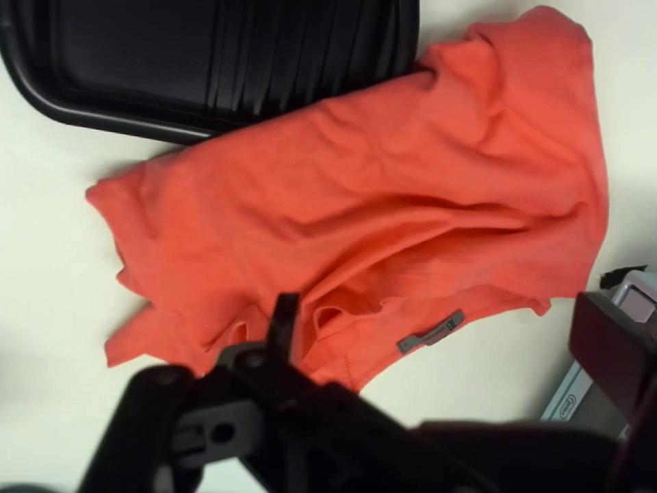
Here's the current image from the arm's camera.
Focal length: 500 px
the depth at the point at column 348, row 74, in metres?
0.35 m
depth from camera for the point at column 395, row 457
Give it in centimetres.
8 cm
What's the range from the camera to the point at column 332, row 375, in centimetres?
47 cm
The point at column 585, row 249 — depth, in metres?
0.41 m
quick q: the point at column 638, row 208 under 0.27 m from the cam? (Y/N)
N
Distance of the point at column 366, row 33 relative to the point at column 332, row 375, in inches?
12 in
